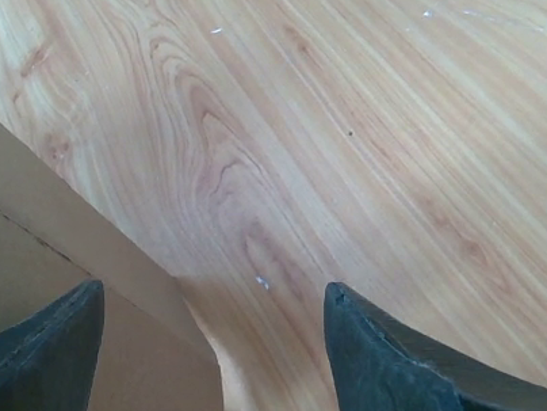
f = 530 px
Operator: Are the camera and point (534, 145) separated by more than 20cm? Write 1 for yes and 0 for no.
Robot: 1
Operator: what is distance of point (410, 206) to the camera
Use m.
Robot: 0.259
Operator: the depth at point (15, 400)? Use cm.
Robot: 8.1
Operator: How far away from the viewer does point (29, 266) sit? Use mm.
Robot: 140
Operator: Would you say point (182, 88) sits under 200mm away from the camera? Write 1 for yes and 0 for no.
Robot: 0
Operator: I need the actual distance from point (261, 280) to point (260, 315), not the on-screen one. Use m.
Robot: 0.018
